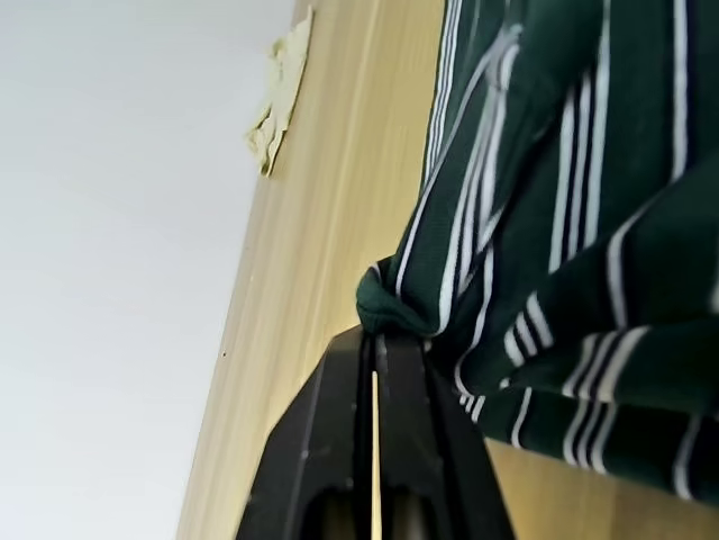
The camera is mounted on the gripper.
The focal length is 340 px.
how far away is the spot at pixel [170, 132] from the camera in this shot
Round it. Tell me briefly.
Close to 0.56 metres.
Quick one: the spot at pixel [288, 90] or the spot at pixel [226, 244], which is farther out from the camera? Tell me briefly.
The spot at pixel [226, 244] is the farther one.
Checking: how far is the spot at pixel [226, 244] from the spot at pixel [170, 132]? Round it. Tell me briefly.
They're about 0.20 metres apart.
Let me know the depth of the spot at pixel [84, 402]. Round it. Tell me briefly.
It's 0.52 metres away.
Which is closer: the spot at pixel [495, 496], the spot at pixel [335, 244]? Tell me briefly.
That's the spot at pixel [495, 496].
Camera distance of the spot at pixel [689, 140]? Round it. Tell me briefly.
Estimated at 0.07 metres.
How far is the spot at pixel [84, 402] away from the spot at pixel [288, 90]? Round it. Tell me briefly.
Around 0.56 metres, point to point.
